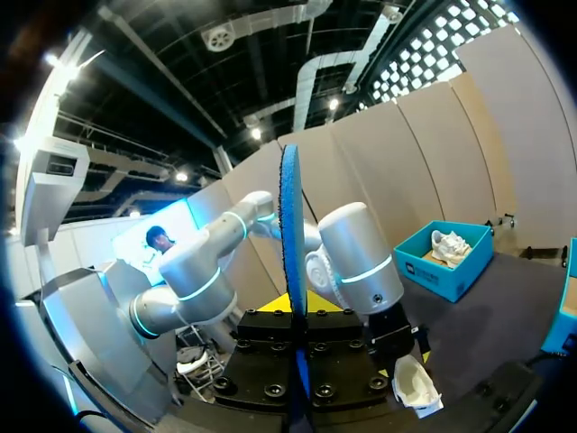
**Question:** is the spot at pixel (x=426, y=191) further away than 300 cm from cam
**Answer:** No.

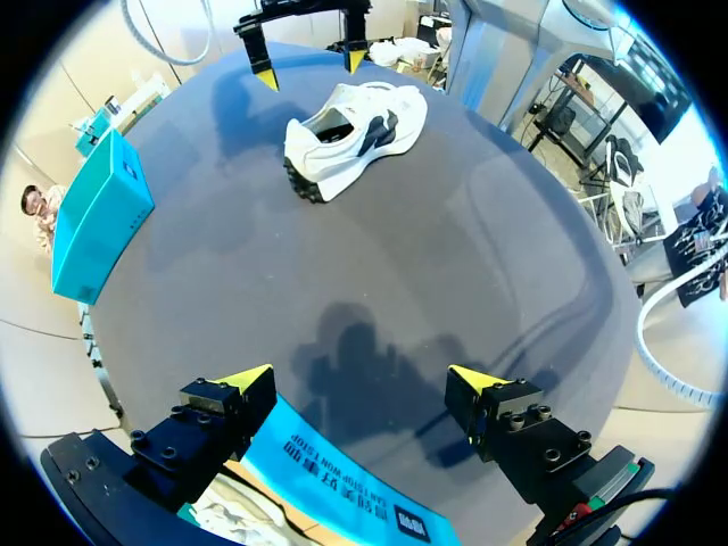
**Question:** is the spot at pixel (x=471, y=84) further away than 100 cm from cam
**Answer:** No.

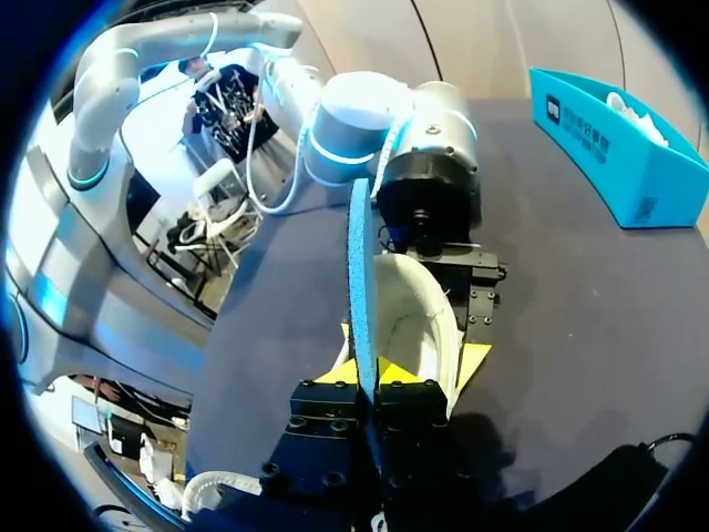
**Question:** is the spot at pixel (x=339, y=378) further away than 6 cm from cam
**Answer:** Yes.

